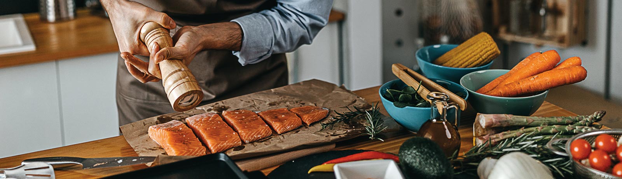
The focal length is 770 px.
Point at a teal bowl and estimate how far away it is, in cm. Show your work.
Position in the image: (416, 112)
Endpoints: (384, 108), (468, 97)
Apparent size = √((468 − 384)² + (108 − 97)²) = 85 px
Physical size ≈ 15.0 cm
Distance = focal length × physical size / apparent size = 770 × 15.0 / 85 = 135.9 cm
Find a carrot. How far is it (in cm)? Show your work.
Position in the image: (542, 82)
Endpoints: (490, 94), (586, 71)
Apparent size = √((586 − 490)² + (94 − 71)²) = 99 px
Physical size ≈ 17.9 cm
Distance = focal length × physical size / apparent size = 770 × 17.9 / 99 = 139.2 cm
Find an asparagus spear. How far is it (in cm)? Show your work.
Position in the image: (535, 120)
Endpoints: (477, 120), (602, 117)
Apparent size = √((602 − 477)² + (120 − 117)²) = 125 px
Physical size ≈ 21.0 cm
Distance = focal length × physical size / apparent size = 770 × 21.0 / 125 = 129.4 cm
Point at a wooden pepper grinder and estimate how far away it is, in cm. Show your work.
Position in the image: (173, 71)
Endpoints: (149, 21), (191, 108)
Apparent size = √((191 − 149)² + (108 − 21)²) = 97 px
Physical size ≈ 16.0 cm
Distance = focal length × physical size / apparent size = 770 × 16.0 / 97 = 127.0 cm
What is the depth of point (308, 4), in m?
1.617
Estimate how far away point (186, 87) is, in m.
1.244
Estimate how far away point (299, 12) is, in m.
1.642
